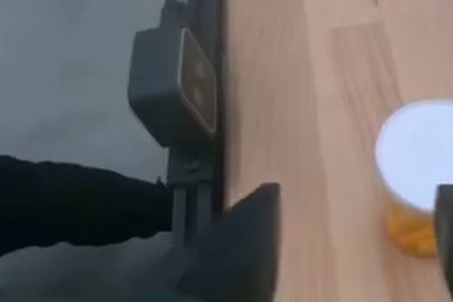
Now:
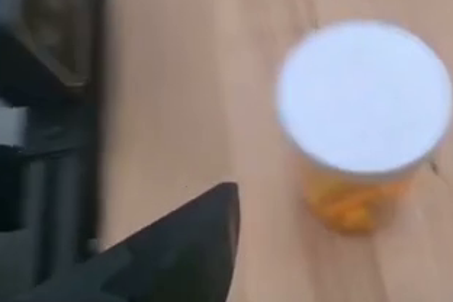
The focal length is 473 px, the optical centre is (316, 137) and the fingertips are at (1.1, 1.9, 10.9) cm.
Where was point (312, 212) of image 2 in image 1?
[392, 240]
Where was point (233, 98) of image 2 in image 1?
[328, 145]
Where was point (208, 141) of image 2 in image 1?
[309, 180]
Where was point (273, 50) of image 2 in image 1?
[361, 106]
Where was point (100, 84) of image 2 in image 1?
[224, 131]
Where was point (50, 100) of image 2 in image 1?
[191, 143]
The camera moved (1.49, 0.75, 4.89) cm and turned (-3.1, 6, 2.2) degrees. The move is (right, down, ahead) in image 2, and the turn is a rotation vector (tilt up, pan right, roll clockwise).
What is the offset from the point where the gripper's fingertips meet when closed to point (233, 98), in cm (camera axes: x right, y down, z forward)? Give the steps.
Same point in image 1: (328, 145)
Lens distortion: small
With the camera's turn undone = (328, 145) rotated by (3.1, -6, -2.2) degrees = (278, 120)
Shift in x = 278 - 233 = 45 px
Pixels from centre = 278 - 316 = -38 px
Depth = (focal length × move right - pixels from centre × move ahead) / shift = (473 × 1.49 - (-38) × 4.89) / 45 = (704.77 - (-185.82)) / 45 = 890.59 / 45 = 19.8 cm
Right of the camera = (x - centre x) × depth / focal length = (233 - 316) × 19.8 / 473 = -3.5 cm
Down from the camera = (y - centre y) × depth / focal length = (98 - 137) × 19.8 / 473 = -1.6 cm
Offset = (right, down, depth) - fingertips = (-3.5, -1.6, 19.8) - (1.1, 1.9, 10.9) = (-4.6, -3.5, 8.9) cm
If I closed now, would that point be between the fingertips? no
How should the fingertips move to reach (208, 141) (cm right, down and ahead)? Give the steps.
Same point in image 1: (309, 180)
Lens distortion: small
With the camera's turn undone = (309, 180) rotated by (3.1, -6, -2.2) degrees = (260, 156)
Shift in x = 260 - 208 = 52 px
Pixels from centre = 260 - 316 = -56 px
Depth = (focal length × move right - pixels from centre × move ahead) / shift = (473 × 1.49 - (-56) × 4.89) / 52 = (704.77 - (-273.84)) / 52 = 978.61 / 52 = 18.8 cm
Right of the camera = (x - centre x) × depth / focal length = (208 - 316) × 18.8 / 473 = -4.3 cm
Down from the camera = (y - centre y) × depth / focal length = (141 - 137) × 18.8 / 473 = 0.2 cm
Offset = (right, down, depth) - fingertips = (-4.3, 0.2, 18.8) - (1.1, 1.9, 10.9) = (-5.4, -1.7, 7.9) cm
If I closed now, would that point be between the fingertips? no
